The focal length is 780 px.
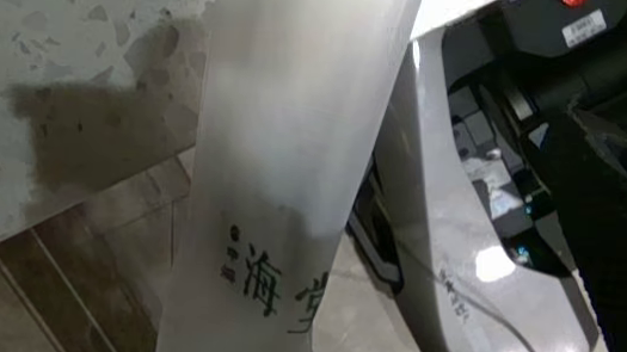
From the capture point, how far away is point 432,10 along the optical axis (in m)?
0.13

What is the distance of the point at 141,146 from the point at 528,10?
696 millimetres

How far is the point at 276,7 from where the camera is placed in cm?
10.6

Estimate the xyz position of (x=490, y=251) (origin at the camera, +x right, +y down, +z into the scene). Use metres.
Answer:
(0.199, 0.086, 0.937)

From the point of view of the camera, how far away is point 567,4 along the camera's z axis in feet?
2.55

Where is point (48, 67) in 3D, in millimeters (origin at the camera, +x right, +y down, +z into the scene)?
(-43, -18, 120)

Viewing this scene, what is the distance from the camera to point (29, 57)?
0.12m

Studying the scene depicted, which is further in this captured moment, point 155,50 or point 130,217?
point 130,217

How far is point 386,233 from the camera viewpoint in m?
0.96

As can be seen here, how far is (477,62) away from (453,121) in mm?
68

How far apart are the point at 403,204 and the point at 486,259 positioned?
4.90 inches

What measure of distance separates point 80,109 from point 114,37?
0.01 metres

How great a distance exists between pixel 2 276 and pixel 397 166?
1.736ft

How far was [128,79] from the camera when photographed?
0.12 meters

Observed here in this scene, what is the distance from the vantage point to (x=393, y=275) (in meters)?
0.99

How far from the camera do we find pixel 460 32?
0.79 m

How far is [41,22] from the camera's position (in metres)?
0.12

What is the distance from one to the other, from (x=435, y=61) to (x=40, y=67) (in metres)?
0.70

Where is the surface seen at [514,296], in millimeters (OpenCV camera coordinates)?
(240, 147, 997)
